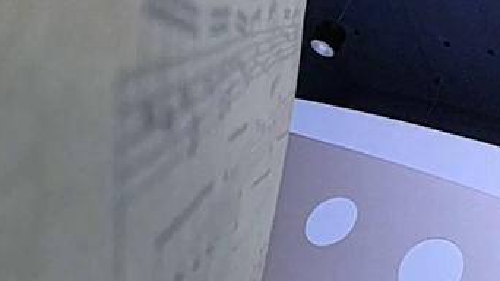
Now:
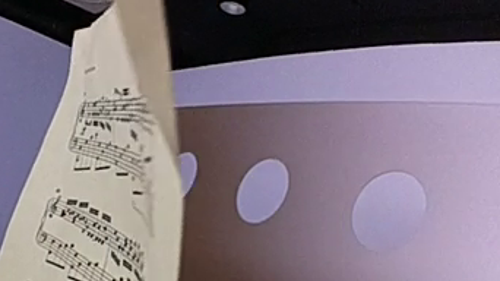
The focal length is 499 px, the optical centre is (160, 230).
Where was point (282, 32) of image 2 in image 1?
[359, 88]
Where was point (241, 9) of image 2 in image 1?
[330, 52]
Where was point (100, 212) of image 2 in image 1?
moved
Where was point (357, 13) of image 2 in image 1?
[435, 93]
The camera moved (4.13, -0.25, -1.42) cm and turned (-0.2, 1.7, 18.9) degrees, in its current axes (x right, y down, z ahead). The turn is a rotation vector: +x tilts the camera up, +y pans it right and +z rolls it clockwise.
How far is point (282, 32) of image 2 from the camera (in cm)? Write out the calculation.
Same point in image 1: (359, 88)
Lens distortion: too large to triangulate
Depth ≈ 384.9 cm
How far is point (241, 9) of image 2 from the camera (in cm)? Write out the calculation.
Same point in image 1: (330, 52)
Lens distortion: too large to triangulate
Depth ≈ 274.0 cm
